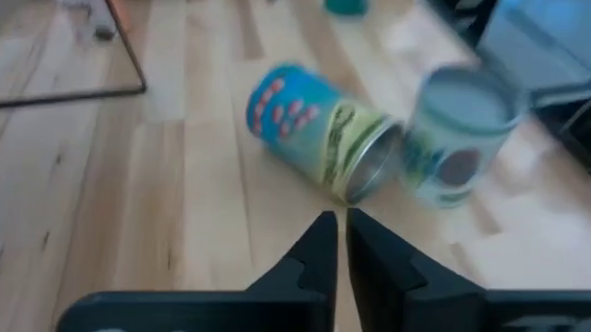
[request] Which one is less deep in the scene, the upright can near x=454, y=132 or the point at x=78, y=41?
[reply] The upright can near x=454, y=132
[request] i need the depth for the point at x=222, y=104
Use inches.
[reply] 12.9 inches
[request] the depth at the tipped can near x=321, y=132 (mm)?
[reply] 219 millimetres
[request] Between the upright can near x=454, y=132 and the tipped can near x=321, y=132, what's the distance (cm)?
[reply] 8.2 centimetres
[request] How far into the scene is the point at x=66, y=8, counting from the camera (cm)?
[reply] 38.4 centimetres
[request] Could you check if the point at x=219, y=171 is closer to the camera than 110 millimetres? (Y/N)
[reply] N
